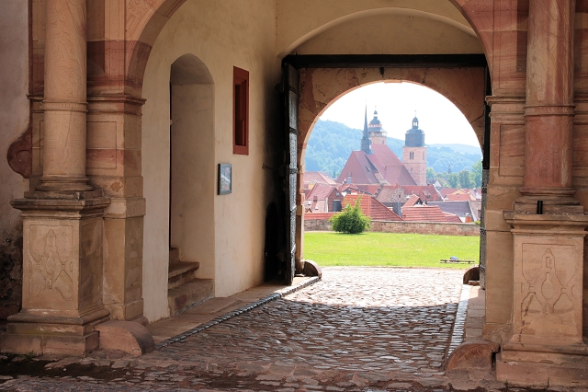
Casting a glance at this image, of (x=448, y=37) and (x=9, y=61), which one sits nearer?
(x=9, y=61)

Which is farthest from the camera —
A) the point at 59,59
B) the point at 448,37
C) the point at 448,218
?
the point at 448,218

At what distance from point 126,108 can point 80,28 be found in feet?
2.36

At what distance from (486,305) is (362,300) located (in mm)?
4673

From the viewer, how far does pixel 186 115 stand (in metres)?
9.30

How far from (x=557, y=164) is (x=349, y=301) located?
17.1ft

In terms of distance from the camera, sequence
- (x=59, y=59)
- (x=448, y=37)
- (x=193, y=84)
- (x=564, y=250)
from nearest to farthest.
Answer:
(x=564, y=250) → (x=59, y=59) → (x=193, y=84) → (x=448, y=37)

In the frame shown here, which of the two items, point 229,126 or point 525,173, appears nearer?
point 525,173

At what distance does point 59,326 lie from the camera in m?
6.01

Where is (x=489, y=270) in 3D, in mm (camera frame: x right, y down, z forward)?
(1411, 541, 5586)

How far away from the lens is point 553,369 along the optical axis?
5.12 m

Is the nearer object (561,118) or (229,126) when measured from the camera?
(561,118)

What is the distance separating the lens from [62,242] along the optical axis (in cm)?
602

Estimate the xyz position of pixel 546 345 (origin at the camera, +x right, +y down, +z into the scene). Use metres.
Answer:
(1.68, 1.00, 5.15)

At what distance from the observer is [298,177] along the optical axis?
12.8 meters

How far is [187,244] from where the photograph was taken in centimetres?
934

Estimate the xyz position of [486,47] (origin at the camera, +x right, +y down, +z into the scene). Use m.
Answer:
(1.40, -1.08, 5.62)

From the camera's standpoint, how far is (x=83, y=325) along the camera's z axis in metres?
5.98

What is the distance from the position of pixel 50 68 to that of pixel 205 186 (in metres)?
3.39

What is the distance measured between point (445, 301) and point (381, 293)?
1.23 m

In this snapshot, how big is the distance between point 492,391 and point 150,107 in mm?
4217

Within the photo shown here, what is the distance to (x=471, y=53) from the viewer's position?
39.0ft

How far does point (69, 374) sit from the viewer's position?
550cm
